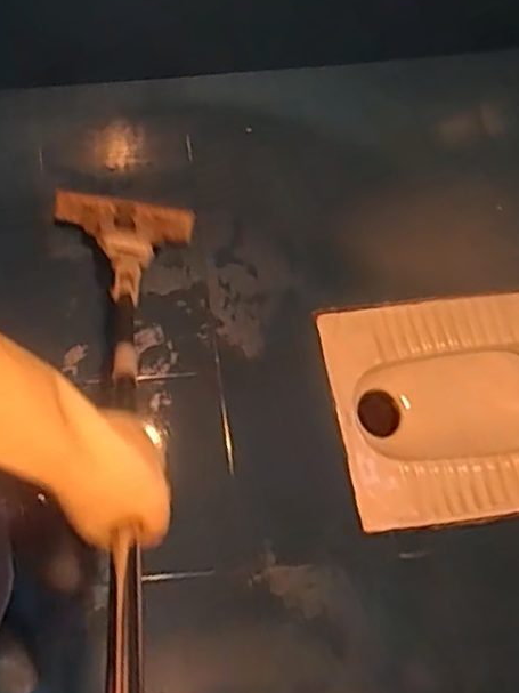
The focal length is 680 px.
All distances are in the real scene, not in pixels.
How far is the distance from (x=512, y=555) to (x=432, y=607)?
239 millimetres

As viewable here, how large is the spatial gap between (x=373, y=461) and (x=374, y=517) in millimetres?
96

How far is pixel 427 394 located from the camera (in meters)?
1.573

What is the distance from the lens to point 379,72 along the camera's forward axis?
1491 millimetres

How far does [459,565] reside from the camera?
2.125 meters

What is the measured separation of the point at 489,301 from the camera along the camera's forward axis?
1.514 m

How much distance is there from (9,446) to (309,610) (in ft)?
3.340

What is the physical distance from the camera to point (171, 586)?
135.1 cm

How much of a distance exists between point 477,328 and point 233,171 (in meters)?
0.579

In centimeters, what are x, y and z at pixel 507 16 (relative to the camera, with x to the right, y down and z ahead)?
(53.4, -71.8, 147.1)

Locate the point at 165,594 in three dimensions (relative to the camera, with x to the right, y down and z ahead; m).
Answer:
(-0.184, 0.411, 1.351)

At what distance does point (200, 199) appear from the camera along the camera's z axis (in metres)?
1.478

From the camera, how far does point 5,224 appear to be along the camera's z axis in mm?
1344

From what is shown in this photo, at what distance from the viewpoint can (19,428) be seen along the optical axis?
17.81 inches

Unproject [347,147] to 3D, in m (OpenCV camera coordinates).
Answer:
(0.189, -0.439, 1.492)

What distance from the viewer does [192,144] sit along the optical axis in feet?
4.807

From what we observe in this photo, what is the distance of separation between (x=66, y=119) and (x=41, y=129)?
0.061 metres
